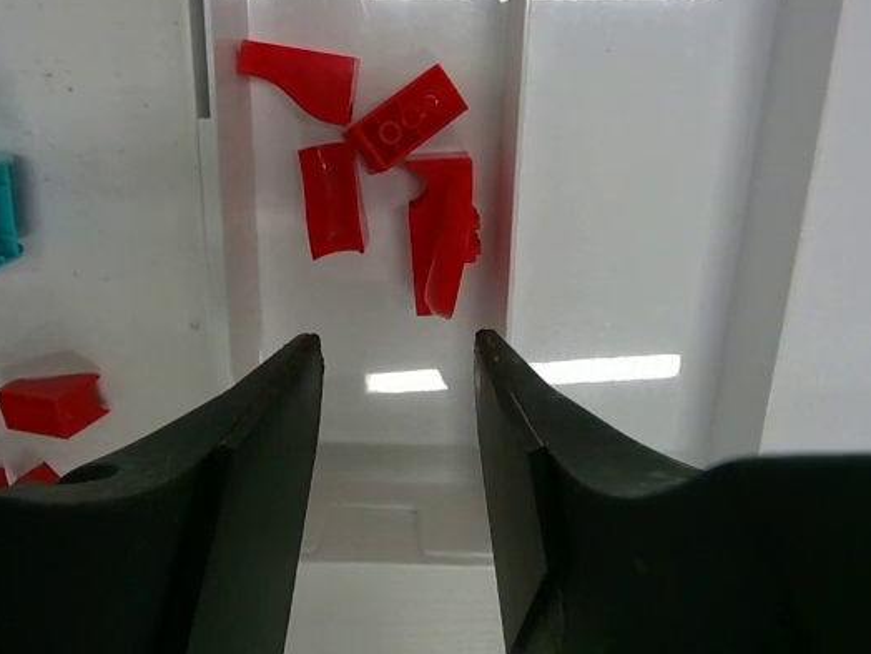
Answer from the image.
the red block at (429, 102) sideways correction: Right: 0.008 m.
